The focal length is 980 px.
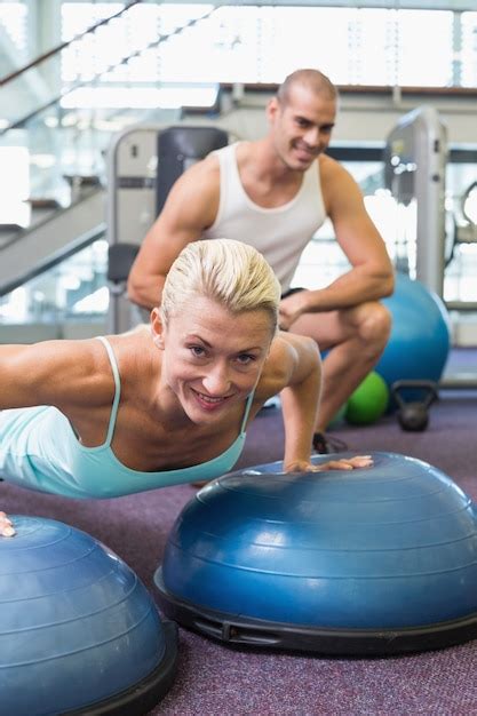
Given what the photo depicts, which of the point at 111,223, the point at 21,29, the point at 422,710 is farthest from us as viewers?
the point at 21,29

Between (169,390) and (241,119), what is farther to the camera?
(241,119)

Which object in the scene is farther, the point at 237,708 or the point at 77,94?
the point at 77,94

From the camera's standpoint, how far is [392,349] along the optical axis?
383 centimetres

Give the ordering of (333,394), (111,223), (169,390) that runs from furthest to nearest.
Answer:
(111,223)
(333,394)
(169,390)

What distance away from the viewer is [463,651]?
1524 mm

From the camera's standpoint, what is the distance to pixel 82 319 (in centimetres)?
657

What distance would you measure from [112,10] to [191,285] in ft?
17.8

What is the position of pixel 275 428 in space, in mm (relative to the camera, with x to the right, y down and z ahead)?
(141, 271, 3758)

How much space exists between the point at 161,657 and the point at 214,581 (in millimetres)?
197

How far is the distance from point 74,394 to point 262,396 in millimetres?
390

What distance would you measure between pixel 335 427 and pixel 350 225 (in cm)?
119

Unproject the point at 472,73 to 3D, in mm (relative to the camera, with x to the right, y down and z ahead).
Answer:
(1551, -1880, 6457)

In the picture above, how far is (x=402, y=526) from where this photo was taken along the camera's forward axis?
1.53 metres

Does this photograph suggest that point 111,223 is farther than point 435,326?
Yes

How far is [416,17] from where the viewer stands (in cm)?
635

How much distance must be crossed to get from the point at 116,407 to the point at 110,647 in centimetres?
42

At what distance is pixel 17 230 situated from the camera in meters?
5.58

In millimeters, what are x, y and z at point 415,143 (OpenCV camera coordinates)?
(797, -964, 4391)

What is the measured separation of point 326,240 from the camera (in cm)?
663

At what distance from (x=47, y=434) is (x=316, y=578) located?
23.7 inches

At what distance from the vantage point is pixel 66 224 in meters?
5.58

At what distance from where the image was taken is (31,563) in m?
1.27
